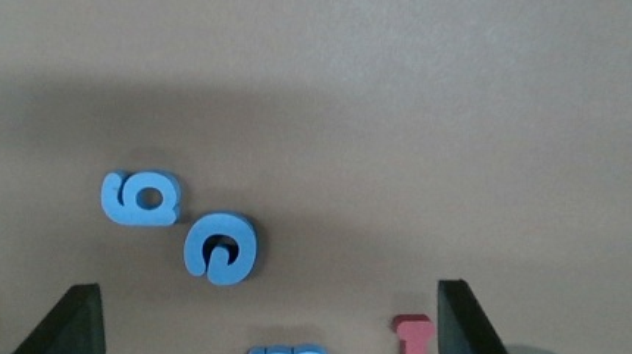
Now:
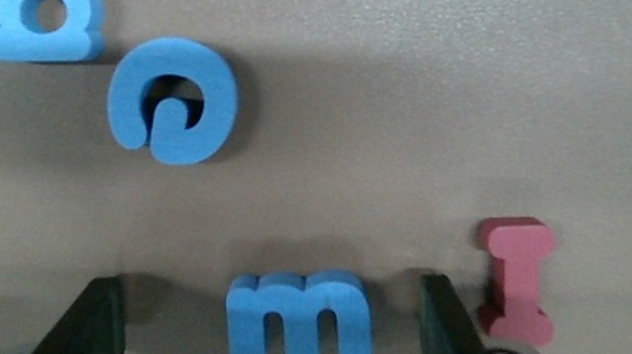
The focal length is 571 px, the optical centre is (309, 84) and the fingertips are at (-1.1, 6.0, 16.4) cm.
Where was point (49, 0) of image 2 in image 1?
[152, 191]
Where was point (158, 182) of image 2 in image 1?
[210, 295]
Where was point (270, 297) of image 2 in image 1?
out of view
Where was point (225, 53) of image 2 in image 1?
[251, 221]
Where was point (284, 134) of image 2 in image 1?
[283, 265]
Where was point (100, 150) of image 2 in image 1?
[179, 278]
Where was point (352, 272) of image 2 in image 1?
[319, 346]
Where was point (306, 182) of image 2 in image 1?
[294, 293]
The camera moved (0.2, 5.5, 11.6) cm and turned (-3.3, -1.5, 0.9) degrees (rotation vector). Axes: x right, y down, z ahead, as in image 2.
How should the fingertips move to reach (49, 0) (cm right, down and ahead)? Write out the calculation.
Match in image 1: (152, 191)
Lens distortion: small
Without the rotation = (152, 191) rotated by (3.3, 1.5, -0.9) degrees = (171, 159)
Shift in y = 159 − 0 = 159 px
Pixels from centre = 159 − 84 = 75 px
Depth = (focal length × move down − pixels from centre × move ahead) / shift = (571 × 5.5 − 75 × 11.6) / 159 = (3140.5 − 870) / 159 = 2270.5 / 159 = 14.3 cm
Right of the camera = (x − centre x) × depth / focal length = (49 − 309) × 14.3 / 571 = -6.5 cm
Down from the camera = (y − centre y) × depth / focal length = (0 − 84) × 14.3 / 571 = -2.1 cm
Offset = (right, down, depth) − fingertips = (-6.5, -2.1, 14.3) − (-1.1, 6.0, 16.4) = (-5.4, -8.1, -2.1) cm
Would closing now pinch that exact spot? no
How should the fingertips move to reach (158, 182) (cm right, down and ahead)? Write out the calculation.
Match in image 1: (210, 295)
Lens distortion: small
Without the rotation = (210, 295) rotated by (3.3, 1.5, -0.9) degrees = (230, 259)
Shift in y = 259 − 182 = 77 px
Pixels from centre = 259 − 84 = 175 px
Depth = (focal length × move down − pixels from centre × move ahead) / shift = (571 × 5.5 − 175 × 11.6) / 77 = (3140.5 − 2030) / 77 = 1110.5 / 77 = 14.4 cm
Right of the camera = (x − centre x) × depth / focal length = (158 − 309) × 14.4 / 571 = -3.8 cm
Down from the camera = (y − centre y) × depth / focal length = (182 − 84) × 14.4 / 571 = 2.5 cm
Offset = (right, down, depth) − fingertips = (-3.8, 2.5, 14.4) − (-1.1, 6.0, 16.4) = (-2.7, -3.5, -2.0) cm
Would closing now pinch that exact spot? no
